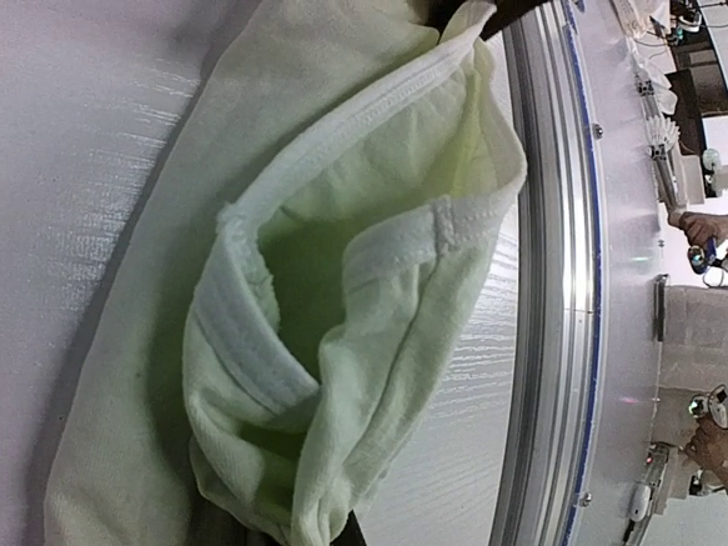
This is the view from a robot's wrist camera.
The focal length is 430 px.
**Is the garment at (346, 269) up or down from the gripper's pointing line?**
up

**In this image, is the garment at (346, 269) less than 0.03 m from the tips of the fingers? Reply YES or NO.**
NO

